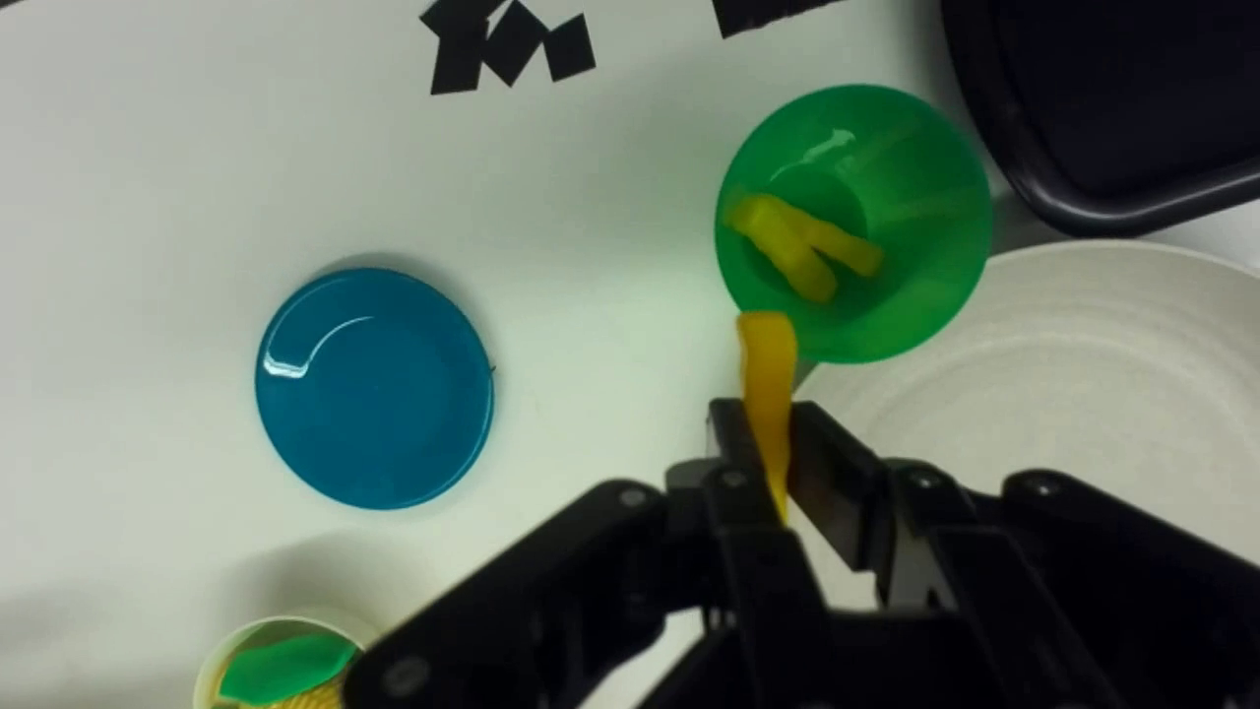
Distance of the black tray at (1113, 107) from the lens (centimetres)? Maybe 26.5 centimetres.
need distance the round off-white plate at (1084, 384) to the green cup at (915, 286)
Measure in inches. About 4.0 inches, straight-line.
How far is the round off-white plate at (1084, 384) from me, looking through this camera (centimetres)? 28.0 centimetres, roughly.
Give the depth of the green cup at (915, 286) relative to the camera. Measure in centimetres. 23.3 centimetres or so.
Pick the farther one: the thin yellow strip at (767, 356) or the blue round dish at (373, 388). It's the blue round dish.
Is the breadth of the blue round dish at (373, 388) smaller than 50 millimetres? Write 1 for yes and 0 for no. 0
